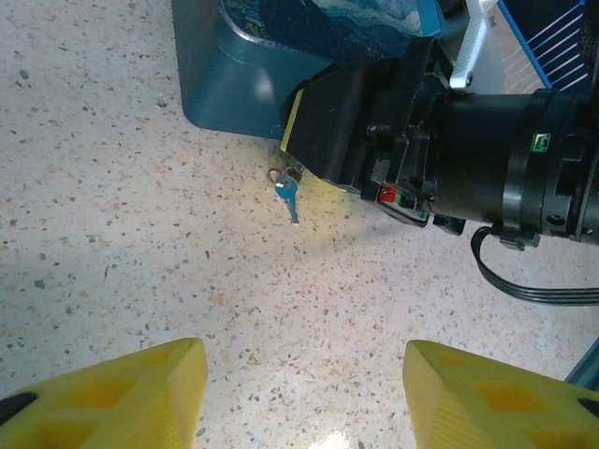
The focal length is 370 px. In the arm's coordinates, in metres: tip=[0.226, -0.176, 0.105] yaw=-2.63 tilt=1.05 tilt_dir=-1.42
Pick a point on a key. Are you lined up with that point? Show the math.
Key: at (285, 187)
Where the gripper would land if lowered vertically: (194, 379)
Gap right in the image ≈ 0.040 m
Gap up in the image ≈ 0.114 m
Image right, in the arm's axes = (cos(yaw), sin(yaw)) = (cos(-2.63), sin(-2.63)) = (-0.872, -0.490)
Image up, in the arm's axes = (-sin(yaw), cos(yaw)) = (0.490, -0.872)
Move = gap right × image right + gap up × image up = 0.040 × (-0.872, -0.490) + 0.114 × (0.490, -0.872) = (0.021, -0.119) m
Target = tip + move = (0.226, -0.176) + (0.021, -0.119) = (0.247, -0.295) m
Distance to move = √(0.021² + (-0.119)²) = 0.121 m
Lined up (within 0.02 m)? 0.121 ≥ 0.02, so no
